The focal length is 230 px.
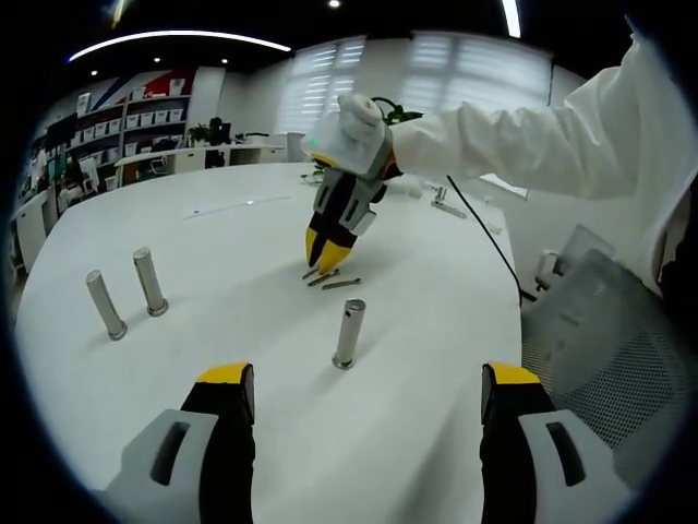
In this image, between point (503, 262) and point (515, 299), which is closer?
point (515, 299)

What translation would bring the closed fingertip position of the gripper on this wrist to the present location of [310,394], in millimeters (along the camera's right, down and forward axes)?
(-42, 34, 31)

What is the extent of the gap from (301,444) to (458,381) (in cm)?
14.4

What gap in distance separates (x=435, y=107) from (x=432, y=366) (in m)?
2.587

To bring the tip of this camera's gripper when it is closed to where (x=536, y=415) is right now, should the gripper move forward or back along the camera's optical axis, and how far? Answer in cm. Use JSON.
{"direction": "back", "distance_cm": 6.1}

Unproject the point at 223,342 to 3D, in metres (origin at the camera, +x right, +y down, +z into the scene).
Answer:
(-0.119, 0.064, 0.162)

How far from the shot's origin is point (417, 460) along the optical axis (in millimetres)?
112

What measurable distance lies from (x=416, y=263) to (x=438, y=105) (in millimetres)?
2400

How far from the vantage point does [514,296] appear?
347 millimetres

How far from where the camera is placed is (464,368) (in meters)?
0.194

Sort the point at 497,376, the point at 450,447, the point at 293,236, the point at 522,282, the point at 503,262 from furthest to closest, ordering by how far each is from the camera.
the point at 522,282
the point at 503,262
the point at 293,236
the point at 450,447
the point at 497,376

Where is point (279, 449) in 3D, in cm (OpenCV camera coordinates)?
(-5.2, 11.4, 10.4)

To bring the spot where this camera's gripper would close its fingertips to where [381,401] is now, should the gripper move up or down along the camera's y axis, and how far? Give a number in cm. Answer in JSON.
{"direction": "down", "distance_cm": 4.3}

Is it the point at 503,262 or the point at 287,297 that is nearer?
the point at 287,297

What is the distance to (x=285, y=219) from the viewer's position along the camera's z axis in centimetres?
41.8

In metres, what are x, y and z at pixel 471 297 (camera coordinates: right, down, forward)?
(0.159, 0.045, 0.312)

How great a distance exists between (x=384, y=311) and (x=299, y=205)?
36.6cm

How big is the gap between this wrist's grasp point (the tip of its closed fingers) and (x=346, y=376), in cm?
6.2

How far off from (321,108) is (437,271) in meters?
3.337

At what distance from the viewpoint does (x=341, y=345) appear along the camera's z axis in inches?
6.54

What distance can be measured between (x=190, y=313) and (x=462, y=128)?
0.353 m

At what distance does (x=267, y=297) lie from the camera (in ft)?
0.741

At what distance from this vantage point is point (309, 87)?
8.868ft

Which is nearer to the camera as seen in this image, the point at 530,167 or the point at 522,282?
the point at 530,167

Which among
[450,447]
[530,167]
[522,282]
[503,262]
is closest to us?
[450,447]

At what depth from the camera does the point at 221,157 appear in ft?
9.088

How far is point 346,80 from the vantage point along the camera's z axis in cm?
235.8
